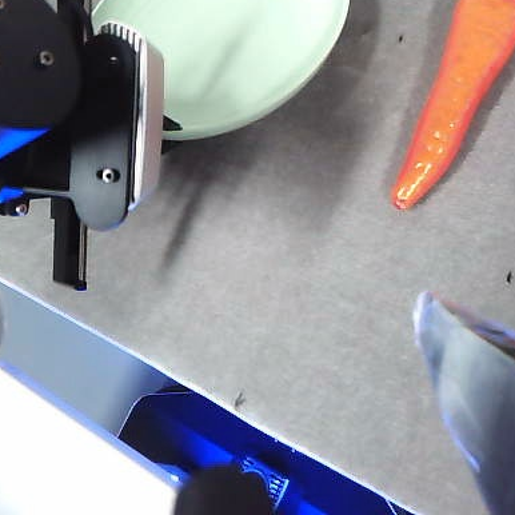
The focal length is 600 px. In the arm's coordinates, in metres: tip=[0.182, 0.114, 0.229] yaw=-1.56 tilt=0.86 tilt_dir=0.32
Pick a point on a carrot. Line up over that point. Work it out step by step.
Carrot: pixel (458, 90)
Spot straight below the gripper: (351, 408)
Offset right in the picture: about 0.079 m
Offset up in the picture: about 0.160 m
Picture right, in the arm's axes = (cos(yaw), sin(yaw)) = (cos(-1.56), sin(-1.56)) = (0.011, -1.000)
Picture up, in the arm's axes = (-sin(yaw), cos(yaw)) = (1.000, 0.011)
Move = offset right * picture right + offset up * picture up = 0.079 * (0.011, -1.000) + 0.160 * (1.000, 0.011) = (0.161, -0.077) m
New position = tip + move = (0.182, 0.114) + (0.161, -0.077) = (0.343, 0.037) m
Distance to move = sqrt(0.161^2 + (-0.077)^2) = 0.178 m
Lined up before moving (within 0.02 m)? 0.178 >= 0.02, so no
